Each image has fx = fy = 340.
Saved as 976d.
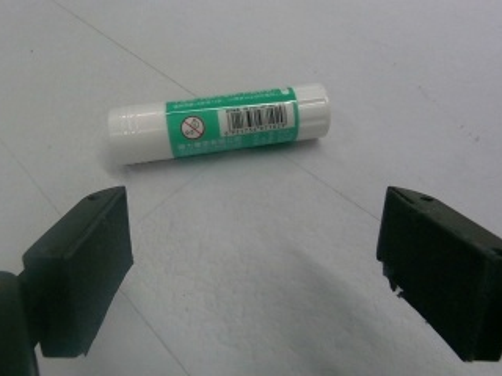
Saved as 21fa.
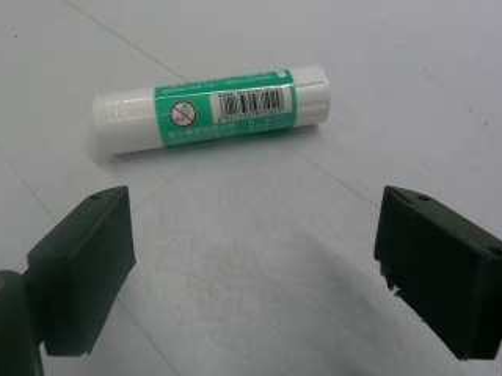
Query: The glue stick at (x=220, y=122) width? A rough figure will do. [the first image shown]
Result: Approximately 25 mm
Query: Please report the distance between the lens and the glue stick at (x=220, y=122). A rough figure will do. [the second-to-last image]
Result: Approximately 146 mm
